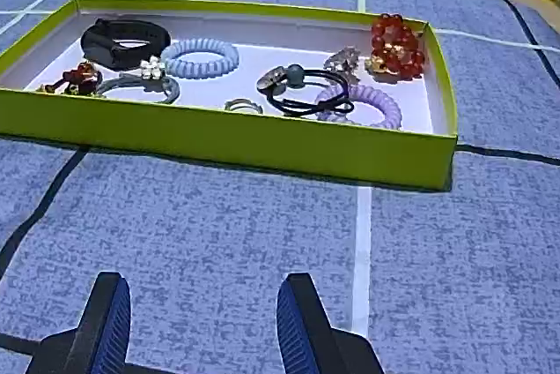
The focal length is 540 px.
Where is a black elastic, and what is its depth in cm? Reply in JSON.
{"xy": [103, 45], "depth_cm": 37.5}
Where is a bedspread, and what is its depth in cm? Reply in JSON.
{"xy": [519, 292], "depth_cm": 20.3}
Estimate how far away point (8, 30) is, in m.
0.46
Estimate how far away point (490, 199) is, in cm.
25.1
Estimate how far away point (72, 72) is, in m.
0.35
